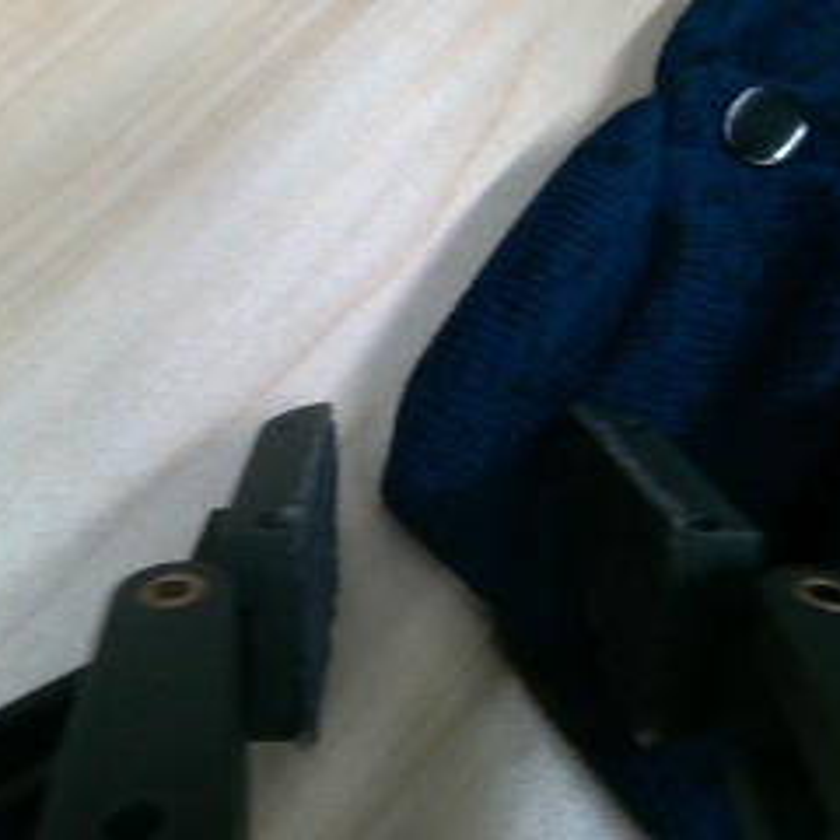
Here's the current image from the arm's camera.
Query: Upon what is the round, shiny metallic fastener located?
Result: The dark blue fabric
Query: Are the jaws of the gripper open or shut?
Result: Open
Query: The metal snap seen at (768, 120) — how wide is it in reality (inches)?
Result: The metal snap seen at (768, 120) is roughly 0.5 inches across.
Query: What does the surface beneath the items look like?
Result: Pale, light-coloured wood grain
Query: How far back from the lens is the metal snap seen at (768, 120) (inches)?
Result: From the lens, the metal snap seen at (768, 120) is about 4.1 inches away.
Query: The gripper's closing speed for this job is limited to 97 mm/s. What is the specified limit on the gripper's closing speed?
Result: 97 mm/s
